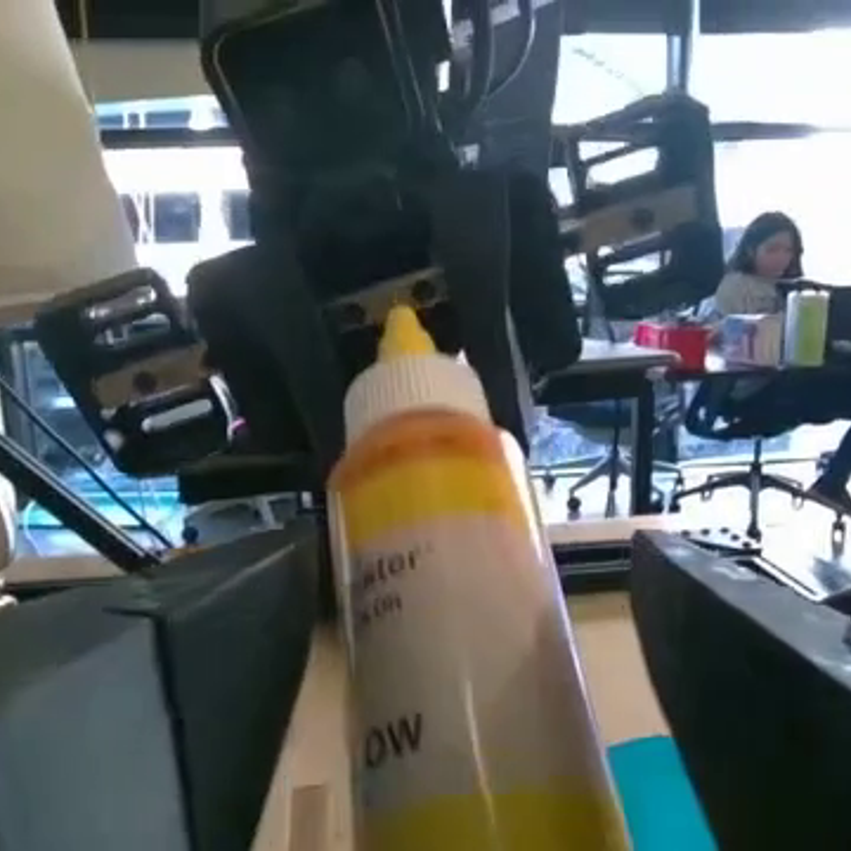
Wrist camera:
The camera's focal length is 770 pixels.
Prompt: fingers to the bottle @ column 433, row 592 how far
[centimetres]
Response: 0.9 centimetres

